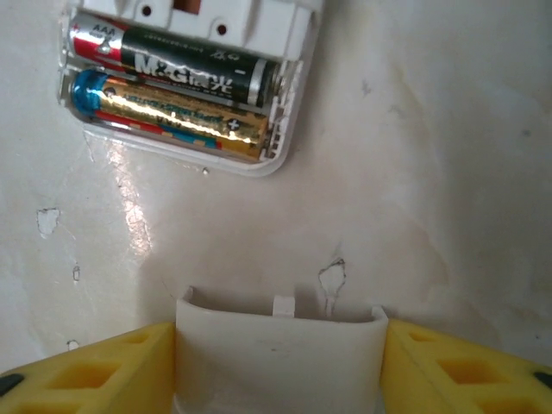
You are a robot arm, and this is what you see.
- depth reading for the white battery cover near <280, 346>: 8.0 cm
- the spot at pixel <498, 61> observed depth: 8.0 cm
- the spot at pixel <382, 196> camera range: 8.7 cm
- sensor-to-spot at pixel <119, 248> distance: 9.1 cm
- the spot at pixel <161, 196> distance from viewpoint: 8.9 cm
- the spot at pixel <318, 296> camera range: 9.2 cm
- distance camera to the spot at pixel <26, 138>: 8.7 cm
